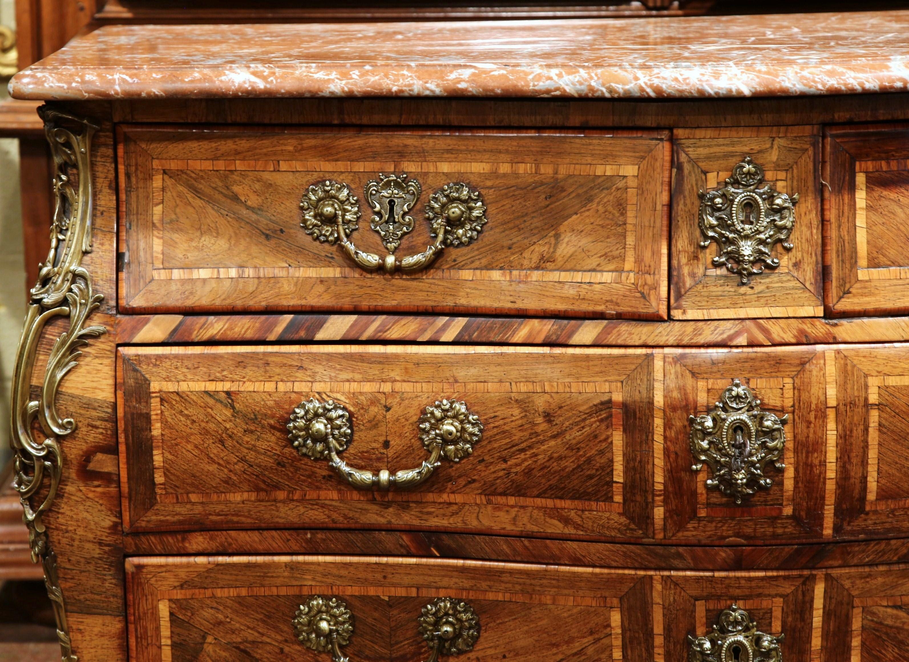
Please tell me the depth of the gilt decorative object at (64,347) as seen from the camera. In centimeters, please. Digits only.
93.8

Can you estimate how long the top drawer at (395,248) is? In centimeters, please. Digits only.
45.1

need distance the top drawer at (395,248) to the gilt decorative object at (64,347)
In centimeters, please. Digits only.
28.9

